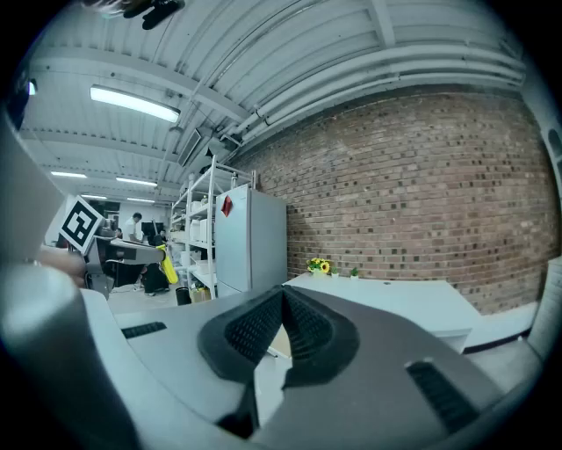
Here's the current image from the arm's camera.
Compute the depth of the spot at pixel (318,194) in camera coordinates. roughly 124.3 centimetres
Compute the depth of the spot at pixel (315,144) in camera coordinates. roughly 126.7 centimetres
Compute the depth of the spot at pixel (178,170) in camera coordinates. roughly 310.3 centimetres
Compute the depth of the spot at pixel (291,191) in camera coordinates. roughly 143.7 centimetres
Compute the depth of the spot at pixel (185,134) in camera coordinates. roughly 183.4 centimetres
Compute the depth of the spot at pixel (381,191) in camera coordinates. roughly 90.2 centimetres
